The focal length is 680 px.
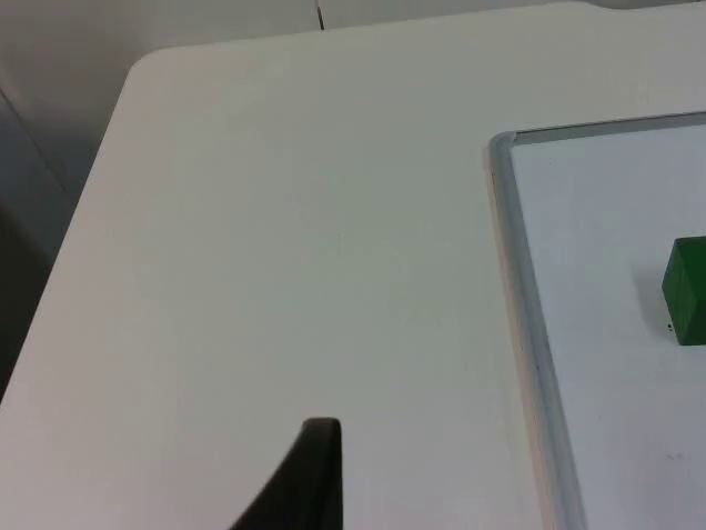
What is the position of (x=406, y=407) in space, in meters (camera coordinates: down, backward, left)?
(0.090, -0.429, -0.034)

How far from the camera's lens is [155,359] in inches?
18.86

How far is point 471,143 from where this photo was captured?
0.593m

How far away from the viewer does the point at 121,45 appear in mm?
771

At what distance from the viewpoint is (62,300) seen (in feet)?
1.733

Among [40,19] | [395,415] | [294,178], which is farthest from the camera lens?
[40,19]

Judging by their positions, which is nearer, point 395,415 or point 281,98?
point 395,415

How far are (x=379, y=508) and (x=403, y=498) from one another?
0.015 metres

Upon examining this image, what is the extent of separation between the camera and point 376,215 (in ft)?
1.801

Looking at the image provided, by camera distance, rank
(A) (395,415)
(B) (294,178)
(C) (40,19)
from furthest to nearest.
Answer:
(C) (40,19)
(B) (294,178)
(A) (395,415)

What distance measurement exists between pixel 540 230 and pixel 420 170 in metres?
0.119

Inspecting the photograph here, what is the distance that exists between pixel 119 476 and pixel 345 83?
1.392 feet

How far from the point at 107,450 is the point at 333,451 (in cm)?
37.7

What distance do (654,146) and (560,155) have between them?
0.074m

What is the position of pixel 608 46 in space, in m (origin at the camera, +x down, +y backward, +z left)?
(-0.210, -0.663, -0.246)

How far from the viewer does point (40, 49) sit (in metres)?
0.773

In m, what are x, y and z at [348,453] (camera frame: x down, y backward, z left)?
(0.115, -0.413, 0.003)

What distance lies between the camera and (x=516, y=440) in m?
0.405

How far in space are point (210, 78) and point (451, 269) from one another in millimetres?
366

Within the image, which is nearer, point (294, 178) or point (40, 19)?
point (294, 178)

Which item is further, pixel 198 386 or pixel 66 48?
pixel 66 48

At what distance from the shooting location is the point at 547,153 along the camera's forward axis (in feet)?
1.869

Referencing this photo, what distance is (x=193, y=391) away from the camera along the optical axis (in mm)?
457
